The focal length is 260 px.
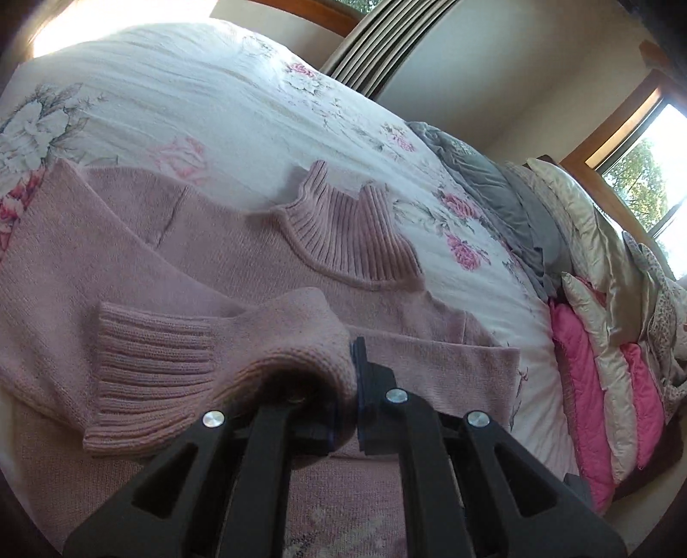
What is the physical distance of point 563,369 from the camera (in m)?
0.52

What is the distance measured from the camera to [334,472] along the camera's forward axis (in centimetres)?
15.9

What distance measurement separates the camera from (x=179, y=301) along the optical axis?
12.7 centimetres

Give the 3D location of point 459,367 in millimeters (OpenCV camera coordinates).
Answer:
(131, 96, 272)

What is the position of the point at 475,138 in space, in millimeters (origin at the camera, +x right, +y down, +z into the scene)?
(965, -1074, 1572)

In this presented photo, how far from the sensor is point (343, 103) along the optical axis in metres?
0.65

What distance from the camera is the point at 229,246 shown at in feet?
0.65

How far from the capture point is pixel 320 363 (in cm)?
8.1

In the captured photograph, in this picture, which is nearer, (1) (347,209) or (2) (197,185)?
(2) (197,185)

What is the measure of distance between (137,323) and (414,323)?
25.0 centimetres

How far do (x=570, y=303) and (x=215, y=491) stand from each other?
0.90 m

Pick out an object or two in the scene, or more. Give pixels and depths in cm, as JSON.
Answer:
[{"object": "floral bedspread", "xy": [193, 95], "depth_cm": 23.6}]

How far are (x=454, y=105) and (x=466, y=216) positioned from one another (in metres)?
1.36

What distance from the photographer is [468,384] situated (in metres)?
0.27

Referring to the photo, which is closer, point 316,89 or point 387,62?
point 316,89

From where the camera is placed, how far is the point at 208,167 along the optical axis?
0.699ft

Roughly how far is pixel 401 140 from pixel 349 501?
0.87m

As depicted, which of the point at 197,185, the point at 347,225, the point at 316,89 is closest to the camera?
the point at 197,185
